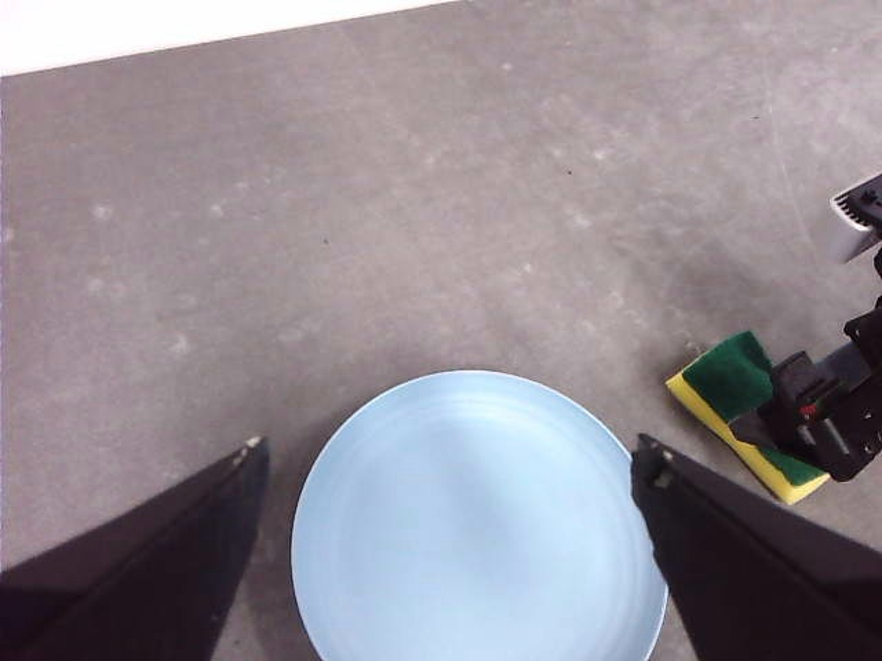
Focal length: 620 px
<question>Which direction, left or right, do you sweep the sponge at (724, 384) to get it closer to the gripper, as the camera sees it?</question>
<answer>Left</answer>
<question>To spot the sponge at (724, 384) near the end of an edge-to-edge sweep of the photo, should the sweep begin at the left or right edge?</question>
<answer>Left</answer>
